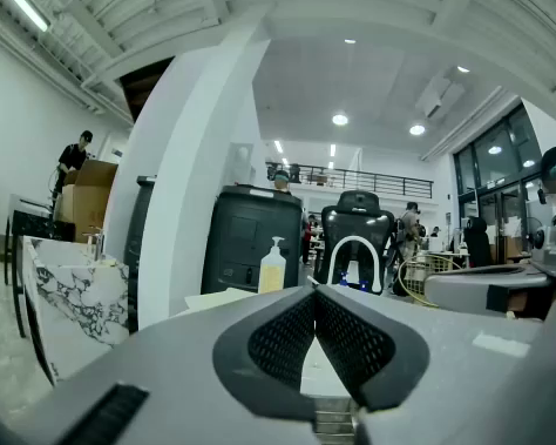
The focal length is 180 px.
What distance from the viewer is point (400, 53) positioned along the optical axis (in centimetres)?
233.6

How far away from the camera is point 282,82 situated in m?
4.24

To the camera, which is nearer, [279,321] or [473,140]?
[279,321]

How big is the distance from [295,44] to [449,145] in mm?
6064

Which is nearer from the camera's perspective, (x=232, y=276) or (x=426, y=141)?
(x=232, y=276)

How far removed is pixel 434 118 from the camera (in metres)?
3.59

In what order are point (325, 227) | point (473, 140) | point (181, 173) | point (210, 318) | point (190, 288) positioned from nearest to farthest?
point (210, 318)
point (181, 173)
point (190, 288)
point (325, 227)
point (473, 140)

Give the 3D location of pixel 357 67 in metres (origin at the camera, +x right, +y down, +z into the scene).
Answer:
(1.844, -3.910, 3.149)

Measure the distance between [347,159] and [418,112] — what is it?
3086mm

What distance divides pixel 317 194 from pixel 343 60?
442.6cm

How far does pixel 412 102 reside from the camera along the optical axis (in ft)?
11.44

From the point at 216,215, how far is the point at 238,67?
89.4 cm

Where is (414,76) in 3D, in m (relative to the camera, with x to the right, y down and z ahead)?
(3.356, -3.698, 2.730)

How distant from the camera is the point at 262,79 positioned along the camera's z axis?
4.25 metres

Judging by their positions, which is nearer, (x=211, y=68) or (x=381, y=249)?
(x=211, y=68)

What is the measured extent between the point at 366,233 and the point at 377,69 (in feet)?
15.36

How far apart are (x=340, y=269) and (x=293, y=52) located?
498.3cm

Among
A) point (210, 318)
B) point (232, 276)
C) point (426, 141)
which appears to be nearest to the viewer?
point (210, 318)

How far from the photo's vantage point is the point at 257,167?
11.026 feet

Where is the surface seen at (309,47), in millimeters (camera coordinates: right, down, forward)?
(541, -4174, 3015)

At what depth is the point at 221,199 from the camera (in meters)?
1.04

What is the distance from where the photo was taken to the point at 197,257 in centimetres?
89.8

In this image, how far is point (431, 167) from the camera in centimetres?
534.3
